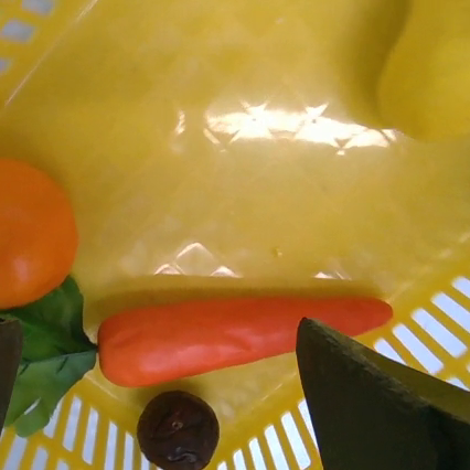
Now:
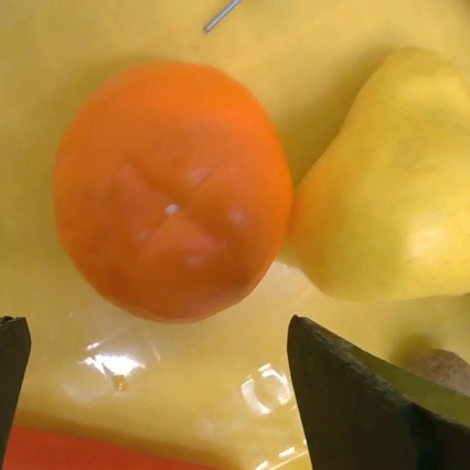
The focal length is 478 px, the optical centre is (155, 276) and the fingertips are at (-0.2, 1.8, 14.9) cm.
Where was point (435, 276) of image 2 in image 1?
out of view
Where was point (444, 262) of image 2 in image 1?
out of view
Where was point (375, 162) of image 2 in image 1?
[446, 34]
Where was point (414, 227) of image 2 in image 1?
out of view
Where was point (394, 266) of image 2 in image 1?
out of view
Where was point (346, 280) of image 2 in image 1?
[437, 125]
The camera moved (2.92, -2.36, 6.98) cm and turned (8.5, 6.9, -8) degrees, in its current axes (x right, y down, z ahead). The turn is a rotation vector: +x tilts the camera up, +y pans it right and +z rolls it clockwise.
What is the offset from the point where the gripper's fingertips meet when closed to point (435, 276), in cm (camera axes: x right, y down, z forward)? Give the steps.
Same point in image 1: out of view, so can't triangulate
Depth ≈ 13.7 cm
Right of the camera ≈ 8.2 cm
Down from the camera ≈ 0.0 cm
From the fingertips = (right, down, depth) − fingertips = (8.2, 0.0, 13.7) − (-0.2, 1.8, 14.9) = (8.4, -1.8, -1.2) cm
Is that point where the fingertips would close? no
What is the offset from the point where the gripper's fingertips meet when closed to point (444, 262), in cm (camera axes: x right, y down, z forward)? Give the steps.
Same point in image 1: out of view, so can't triangulate
Depth ≈ 13.4 cm
Right of the camera ≈ 8.3 cm
Down from the camera ≈ -0.4 cm
From the fingertips = (right, down, depth) − fingertips = (8.3, -0.4, 13.4) − (-0.2, 1.8, 14.9) = (8.5, -2.2, -1.5) cm
Is that point where the fingertips would close? no
